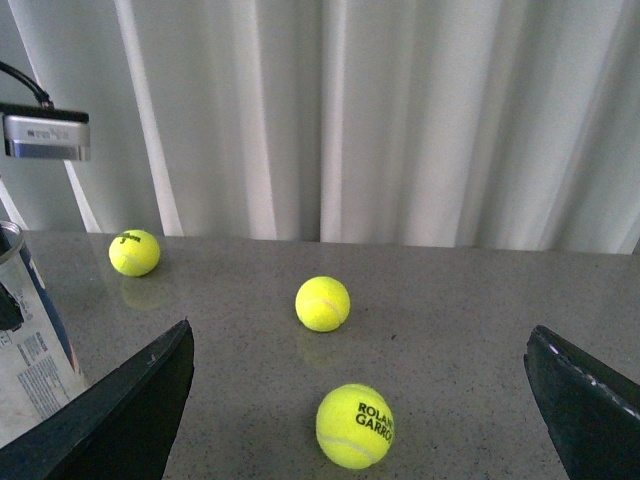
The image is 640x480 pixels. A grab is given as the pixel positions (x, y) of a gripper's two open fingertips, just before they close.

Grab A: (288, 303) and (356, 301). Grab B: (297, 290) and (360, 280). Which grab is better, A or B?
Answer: A

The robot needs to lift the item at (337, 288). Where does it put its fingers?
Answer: [[292, 310], [353, 304]]

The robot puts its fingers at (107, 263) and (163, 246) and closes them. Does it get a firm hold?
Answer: Yes

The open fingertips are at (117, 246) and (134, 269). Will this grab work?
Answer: Yes

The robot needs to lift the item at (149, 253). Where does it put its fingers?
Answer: [[104, 257], [164, 250]]

